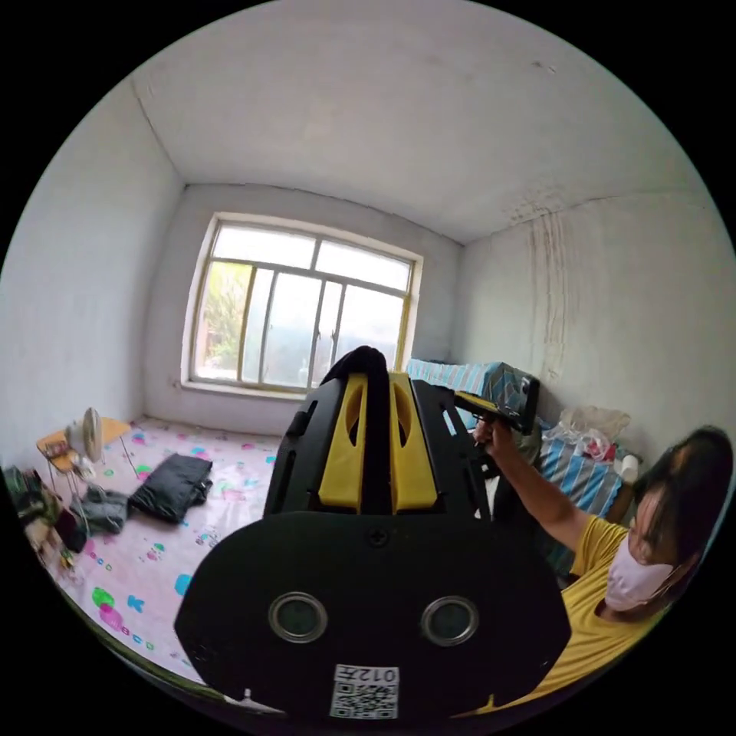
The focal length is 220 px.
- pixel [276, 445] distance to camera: 7.4 feet
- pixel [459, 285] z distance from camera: 10.5 feet
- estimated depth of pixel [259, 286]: 7.9 feet
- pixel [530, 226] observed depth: 6.3 feet
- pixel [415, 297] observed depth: 10.0 feet
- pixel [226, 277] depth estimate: 7.4 feet
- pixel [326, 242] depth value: 8.6 feet
